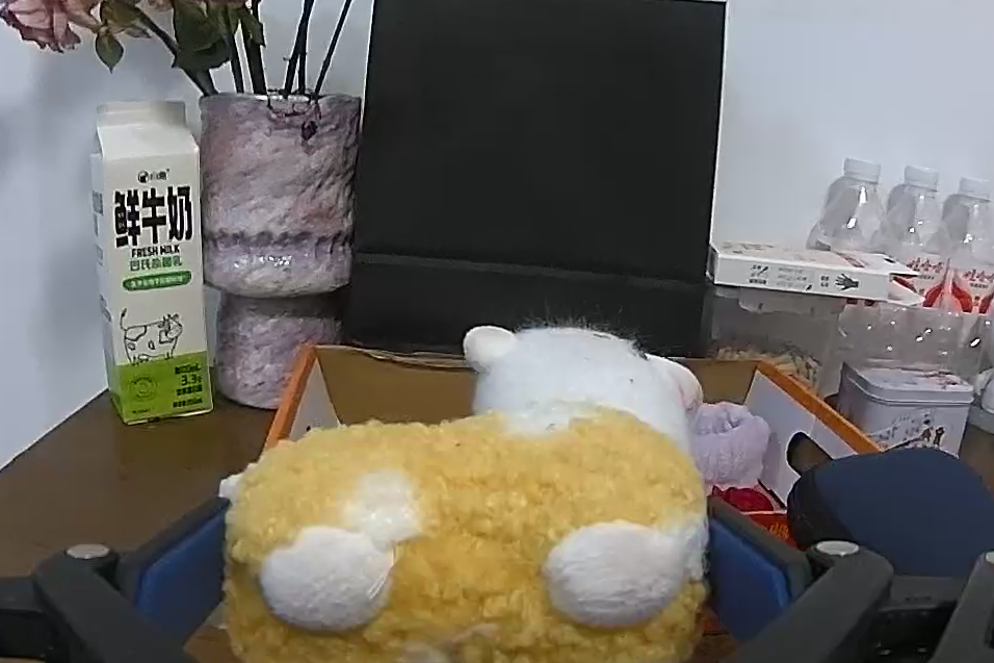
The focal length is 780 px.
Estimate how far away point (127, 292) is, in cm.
51.5
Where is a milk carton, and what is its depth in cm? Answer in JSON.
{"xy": [148, 180], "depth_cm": 50.6}
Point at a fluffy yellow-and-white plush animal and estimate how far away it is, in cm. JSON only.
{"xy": [523, 552], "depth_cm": 12.0}
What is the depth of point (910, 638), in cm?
8.3
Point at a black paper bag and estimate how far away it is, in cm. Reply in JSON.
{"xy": [541, 133], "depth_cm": 52.6}
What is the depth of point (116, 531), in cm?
39.9
